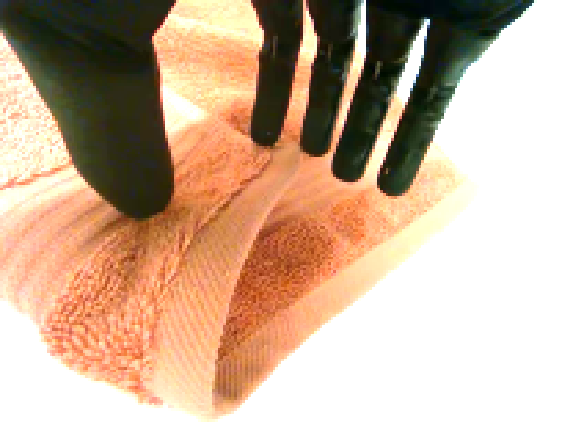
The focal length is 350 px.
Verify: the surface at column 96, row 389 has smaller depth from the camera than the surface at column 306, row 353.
yes
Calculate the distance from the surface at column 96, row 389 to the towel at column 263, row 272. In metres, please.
roughly 0.065 m
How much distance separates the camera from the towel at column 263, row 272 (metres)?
roughly 0.132 m
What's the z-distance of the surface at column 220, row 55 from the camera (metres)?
roughly 0.176 m
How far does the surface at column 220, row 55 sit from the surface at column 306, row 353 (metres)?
roughly 0.146 m
